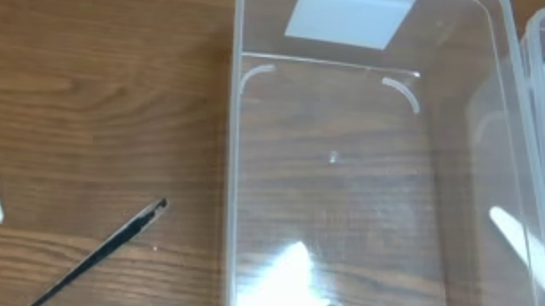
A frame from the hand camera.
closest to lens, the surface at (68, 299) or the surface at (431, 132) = the surface at (68, 299)
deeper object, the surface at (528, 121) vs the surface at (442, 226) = the surface at (442, 226)
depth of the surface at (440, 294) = 41.9 centimetres
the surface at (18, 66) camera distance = 42.2 centimetres
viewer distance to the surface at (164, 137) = 42.3 centimetres
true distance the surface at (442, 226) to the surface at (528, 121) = 10.4 centimetres
